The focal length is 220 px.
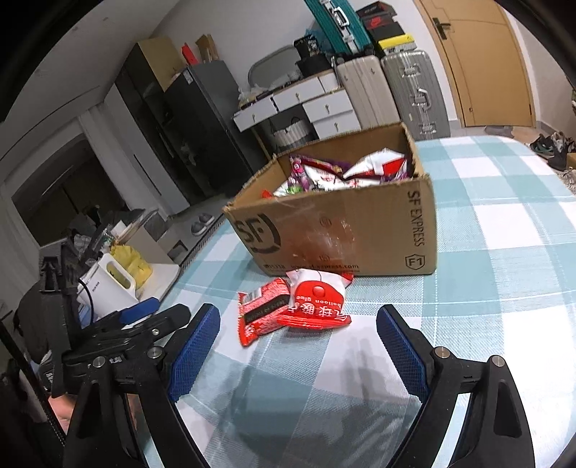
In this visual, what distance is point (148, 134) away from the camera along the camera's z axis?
212.2 centimetres

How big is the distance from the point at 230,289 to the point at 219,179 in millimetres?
2292

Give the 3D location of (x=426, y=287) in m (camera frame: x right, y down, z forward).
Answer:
(0.116, 0.035, 0.171)

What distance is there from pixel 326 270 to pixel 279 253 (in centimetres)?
5.2

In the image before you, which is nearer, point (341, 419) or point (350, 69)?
point (341, 419)

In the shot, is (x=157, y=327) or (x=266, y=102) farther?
(x=266, y=102)

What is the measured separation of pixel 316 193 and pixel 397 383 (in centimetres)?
15.4

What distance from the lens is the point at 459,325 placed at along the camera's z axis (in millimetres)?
131

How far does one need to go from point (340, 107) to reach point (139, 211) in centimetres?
187.3

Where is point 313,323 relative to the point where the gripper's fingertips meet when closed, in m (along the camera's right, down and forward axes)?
(0.012, 0.024, 0.042)

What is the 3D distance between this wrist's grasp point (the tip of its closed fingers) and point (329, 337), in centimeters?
7.3

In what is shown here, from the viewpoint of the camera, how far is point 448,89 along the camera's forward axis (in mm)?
1212

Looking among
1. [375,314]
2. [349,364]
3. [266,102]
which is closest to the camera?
[349,364]

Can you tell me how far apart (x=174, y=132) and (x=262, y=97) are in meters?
1.254

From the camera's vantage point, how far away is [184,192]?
2726 mm

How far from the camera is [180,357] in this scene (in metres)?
0.068

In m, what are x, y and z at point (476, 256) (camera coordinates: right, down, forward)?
(0.174, 0.009, 0.162)

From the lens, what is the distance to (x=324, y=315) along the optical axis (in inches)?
6.80

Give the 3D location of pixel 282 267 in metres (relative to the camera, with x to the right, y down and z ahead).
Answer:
(-0.016, 0.022, 0.249)

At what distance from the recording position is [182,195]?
9.061 feet

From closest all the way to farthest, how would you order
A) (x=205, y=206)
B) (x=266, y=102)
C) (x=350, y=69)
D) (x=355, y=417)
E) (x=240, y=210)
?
1. (x=355, y=417)
2. (x=240, y=210)
3. (x=350, y=69)
4. (x=266, y=102)
5. (x=205, y=206)

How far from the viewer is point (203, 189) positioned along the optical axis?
256.1 cm

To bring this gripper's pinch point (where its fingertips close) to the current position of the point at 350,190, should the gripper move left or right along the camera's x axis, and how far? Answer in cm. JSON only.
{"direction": "right", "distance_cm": 3.6}

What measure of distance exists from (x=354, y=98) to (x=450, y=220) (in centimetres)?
146.7

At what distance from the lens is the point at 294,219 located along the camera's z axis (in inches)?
7.30

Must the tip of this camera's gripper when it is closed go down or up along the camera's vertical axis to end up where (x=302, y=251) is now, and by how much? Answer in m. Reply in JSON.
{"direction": "up", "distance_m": 0.034}
